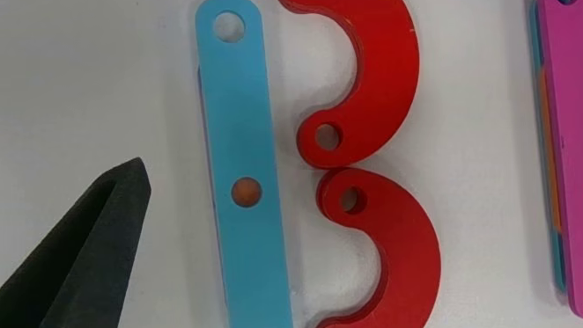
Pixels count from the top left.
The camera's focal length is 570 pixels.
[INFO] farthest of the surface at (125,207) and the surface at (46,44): The surface at (46,44).
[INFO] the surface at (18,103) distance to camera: 176 millimeters.
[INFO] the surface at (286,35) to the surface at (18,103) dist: 85 millimeters.
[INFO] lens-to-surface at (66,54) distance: 179 millimeters.
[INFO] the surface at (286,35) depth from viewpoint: 192 millimeters.
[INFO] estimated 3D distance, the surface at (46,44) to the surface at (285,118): 76 millimeters.
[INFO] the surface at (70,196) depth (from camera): 178 millimeters.
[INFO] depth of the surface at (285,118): 192 millimeters.
